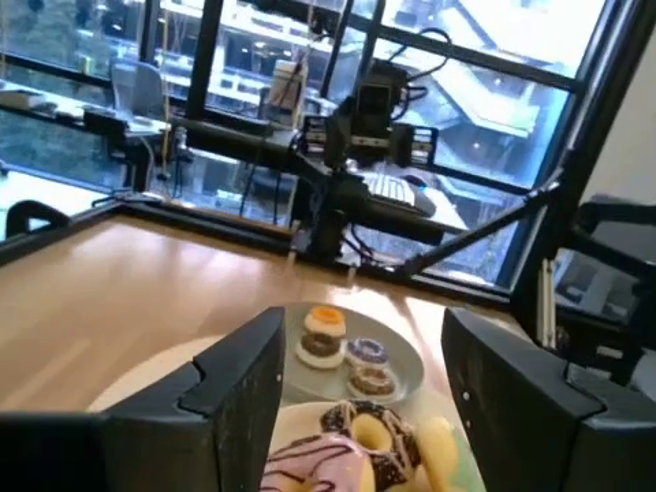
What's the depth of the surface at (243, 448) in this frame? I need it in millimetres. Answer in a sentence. The surface at (243, 448) appears at a camera distance of 66 mm.
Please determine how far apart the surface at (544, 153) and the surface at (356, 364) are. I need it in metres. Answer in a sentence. The vector from the surface at (544, 153) to the surface at (356, 364) has a length of 3.662 m.
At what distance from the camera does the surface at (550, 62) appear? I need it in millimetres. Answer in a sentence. Seen from the camera, the surface at (550, 62) lies at a depth of 3424 mm.
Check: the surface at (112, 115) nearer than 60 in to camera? Nope.
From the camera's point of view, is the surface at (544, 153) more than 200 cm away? Yep.
